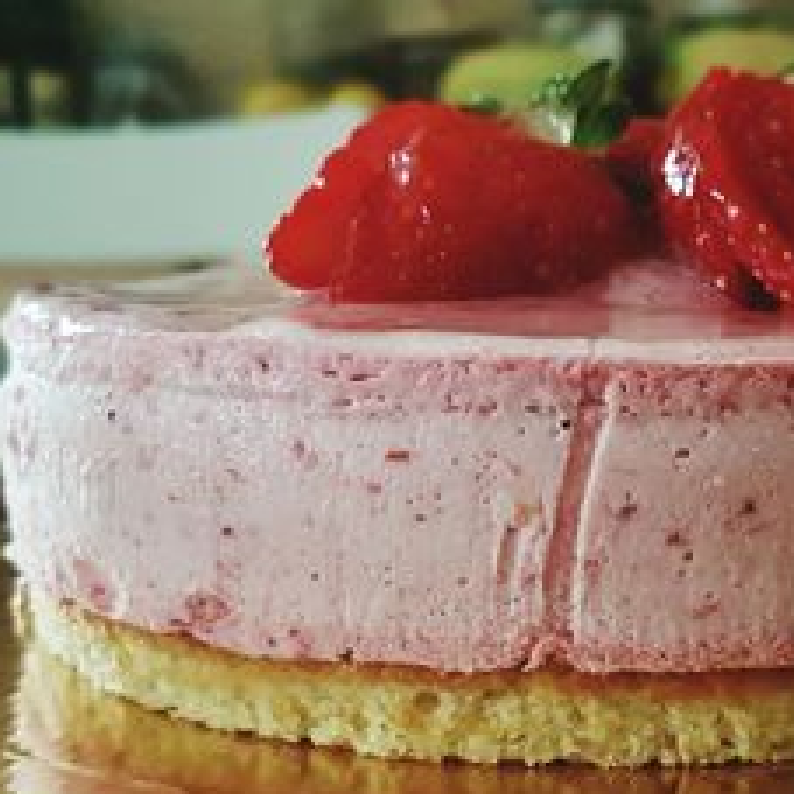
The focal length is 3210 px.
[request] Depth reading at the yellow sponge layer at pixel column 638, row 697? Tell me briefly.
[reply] Approximately 450 millimetres.
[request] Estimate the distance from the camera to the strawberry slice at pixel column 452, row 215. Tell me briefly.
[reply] It's about 477 millimetres away.
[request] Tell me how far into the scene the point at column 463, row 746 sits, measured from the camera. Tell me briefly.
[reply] Close to 453 millimetres.
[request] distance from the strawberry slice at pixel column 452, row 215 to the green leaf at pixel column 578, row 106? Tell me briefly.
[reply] It's about 35 millimetres.
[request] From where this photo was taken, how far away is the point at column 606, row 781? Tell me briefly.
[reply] Roughly 444 millimetres from the viewpoint.
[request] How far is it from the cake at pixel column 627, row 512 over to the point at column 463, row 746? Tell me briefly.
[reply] Roughly 42 millimetres.
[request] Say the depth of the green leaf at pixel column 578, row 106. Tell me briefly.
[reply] I'd say 500 millimetres.
